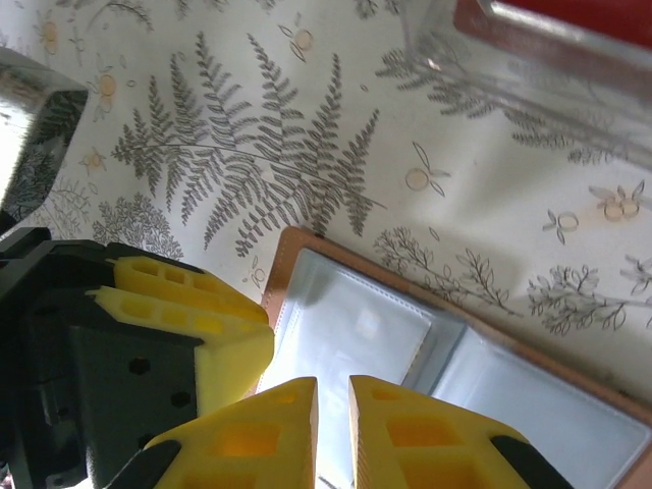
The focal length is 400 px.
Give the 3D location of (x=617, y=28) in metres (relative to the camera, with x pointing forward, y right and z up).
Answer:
(0.113, 0.083, 0.062)

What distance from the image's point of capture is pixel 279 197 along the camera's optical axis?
179 millimetres

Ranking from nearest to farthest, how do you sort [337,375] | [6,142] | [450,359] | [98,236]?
1. [6,142]
2. [450,359]
3. [337,375]
4. [98,236]

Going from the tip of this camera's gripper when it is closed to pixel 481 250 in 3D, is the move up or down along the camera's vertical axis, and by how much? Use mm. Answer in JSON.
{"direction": "up", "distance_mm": 33}

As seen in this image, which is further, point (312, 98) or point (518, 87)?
point (312, 98)

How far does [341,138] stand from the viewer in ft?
0.53

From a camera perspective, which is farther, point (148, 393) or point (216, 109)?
point (216, 109)

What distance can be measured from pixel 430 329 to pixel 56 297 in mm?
122

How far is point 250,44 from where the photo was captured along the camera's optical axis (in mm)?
172

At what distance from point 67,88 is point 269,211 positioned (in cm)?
9.2

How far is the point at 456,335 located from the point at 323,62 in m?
0.12

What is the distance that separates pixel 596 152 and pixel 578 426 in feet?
0.29

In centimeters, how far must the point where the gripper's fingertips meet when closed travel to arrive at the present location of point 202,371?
4.9

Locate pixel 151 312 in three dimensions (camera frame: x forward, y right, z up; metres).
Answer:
(0.126, -0.057, -0.022)

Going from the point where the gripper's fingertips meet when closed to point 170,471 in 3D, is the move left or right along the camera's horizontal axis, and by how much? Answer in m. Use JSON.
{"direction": "left", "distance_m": 0.024}

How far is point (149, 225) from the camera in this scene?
221 millimetres

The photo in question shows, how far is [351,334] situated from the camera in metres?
0.16

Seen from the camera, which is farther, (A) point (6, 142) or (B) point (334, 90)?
(B) point (334, 90)

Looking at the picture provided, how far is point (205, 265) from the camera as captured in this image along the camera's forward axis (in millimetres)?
207

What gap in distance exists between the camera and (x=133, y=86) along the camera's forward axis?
209 mm

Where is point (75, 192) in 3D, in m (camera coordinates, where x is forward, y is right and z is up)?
(0.248, -0.159, 0.033)

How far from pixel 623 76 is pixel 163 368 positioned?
0.528 ft

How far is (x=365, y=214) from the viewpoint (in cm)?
16.2

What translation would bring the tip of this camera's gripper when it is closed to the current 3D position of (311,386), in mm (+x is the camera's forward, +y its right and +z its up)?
(-9, -5, 6)

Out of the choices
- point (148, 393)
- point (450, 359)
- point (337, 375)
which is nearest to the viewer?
point (148, 393)

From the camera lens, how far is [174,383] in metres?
0.12

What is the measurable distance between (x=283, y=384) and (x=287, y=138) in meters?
0.12
